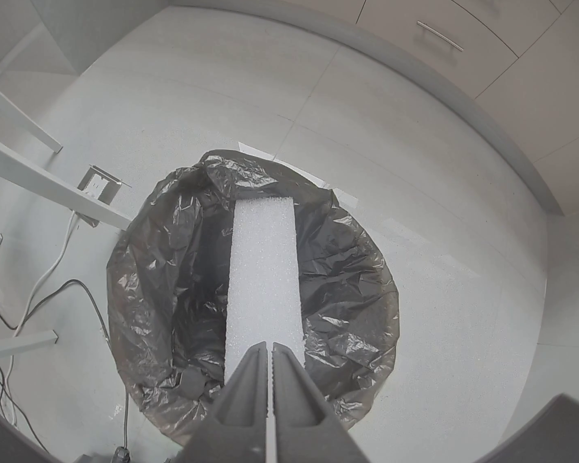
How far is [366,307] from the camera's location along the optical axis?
0.557 ft

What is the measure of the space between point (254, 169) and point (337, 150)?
41.8 centimetres

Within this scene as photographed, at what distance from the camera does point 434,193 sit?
51.7cm

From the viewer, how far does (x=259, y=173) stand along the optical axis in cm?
12.1

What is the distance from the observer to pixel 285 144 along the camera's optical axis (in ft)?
1.520

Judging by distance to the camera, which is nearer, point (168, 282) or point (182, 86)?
point (168, 282)

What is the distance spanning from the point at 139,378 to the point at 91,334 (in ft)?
1.190

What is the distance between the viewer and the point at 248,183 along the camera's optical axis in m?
0.115

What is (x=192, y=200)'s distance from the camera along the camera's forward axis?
12.6cm

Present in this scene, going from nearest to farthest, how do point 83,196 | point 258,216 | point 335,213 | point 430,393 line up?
point 258,216, point 335,213, point 83,196, point 430,393

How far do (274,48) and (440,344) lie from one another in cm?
95.4

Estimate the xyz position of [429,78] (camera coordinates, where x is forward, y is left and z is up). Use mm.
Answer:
(574, -503, 528)

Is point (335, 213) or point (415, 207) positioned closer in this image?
point (335, 213)

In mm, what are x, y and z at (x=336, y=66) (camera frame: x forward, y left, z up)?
(566, -161, 520)

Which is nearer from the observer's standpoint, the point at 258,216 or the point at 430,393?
the point at 258,216

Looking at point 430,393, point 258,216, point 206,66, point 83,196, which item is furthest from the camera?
point 206,66

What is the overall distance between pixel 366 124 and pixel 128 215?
0.618 meters

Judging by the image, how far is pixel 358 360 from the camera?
0.154 m

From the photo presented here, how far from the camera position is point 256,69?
0.507 metres

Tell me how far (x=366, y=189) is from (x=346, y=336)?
0.382m

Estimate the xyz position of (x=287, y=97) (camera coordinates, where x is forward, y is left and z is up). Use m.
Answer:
(0.499, -0.001, 0.350)

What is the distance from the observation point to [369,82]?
22.59 inches

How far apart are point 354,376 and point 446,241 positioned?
19.75 inches
